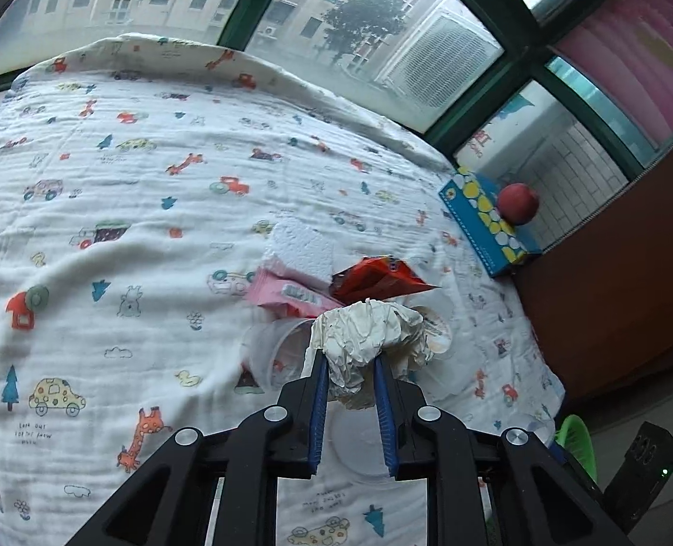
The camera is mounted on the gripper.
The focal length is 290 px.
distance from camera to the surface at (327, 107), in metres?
0.521
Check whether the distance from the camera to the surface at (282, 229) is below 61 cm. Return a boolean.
true
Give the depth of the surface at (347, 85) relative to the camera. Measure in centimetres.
56.7
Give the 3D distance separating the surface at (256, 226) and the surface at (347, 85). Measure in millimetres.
484
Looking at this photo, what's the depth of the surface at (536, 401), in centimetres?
36.9
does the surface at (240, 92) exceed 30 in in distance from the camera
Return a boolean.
false
